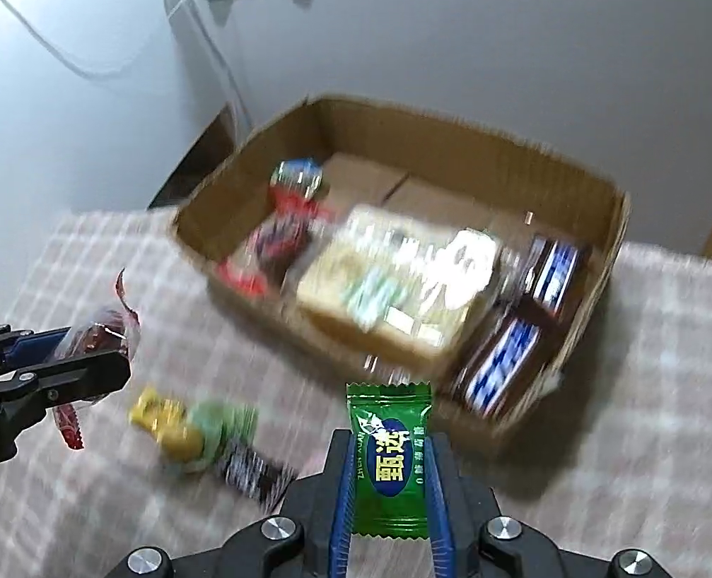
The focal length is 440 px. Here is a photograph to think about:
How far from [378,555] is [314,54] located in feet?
2.328

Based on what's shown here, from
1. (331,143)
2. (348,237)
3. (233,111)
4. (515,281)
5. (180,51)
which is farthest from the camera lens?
(233,111)

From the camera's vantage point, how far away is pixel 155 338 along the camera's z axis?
31.0cm

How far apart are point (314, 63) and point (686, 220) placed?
72.9 centimetres

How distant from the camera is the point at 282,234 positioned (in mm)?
280

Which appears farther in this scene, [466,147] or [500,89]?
[500,89]

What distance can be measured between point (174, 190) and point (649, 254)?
86.8 cm

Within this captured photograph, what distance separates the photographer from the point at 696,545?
14.3 centimetres

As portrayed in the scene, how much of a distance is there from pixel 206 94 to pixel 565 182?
0.707 meters

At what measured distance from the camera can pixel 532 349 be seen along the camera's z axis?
207mm

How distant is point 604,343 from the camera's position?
22.4cm

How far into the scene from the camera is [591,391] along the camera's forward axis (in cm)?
21.0

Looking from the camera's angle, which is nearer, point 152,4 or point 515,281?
point 515,281

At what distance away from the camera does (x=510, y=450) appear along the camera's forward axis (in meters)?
0.205

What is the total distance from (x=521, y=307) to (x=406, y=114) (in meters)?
0.163

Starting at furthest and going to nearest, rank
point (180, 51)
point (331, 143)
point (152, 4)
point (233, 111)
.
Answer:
point (233, 111) > point (180, 51) > point (152, 4) > point (331, 143)

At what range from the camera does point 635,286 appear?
0.237 meters

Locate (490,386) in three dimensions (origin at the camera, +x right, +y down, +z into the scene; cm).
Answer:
(6.5, 4.7, 20.2)

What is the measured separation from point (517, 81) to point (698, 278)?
0.471 m

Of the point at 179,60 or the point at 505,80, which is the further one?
the point at 179,60

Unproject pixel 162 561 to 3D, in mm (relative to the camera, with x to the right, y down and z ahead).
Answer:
(-36, 48, 61)

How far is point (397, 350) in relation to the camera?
0.713 ft

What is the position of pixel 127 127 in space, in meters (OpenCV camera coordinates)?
(-0.357, -0.259, 0.582)
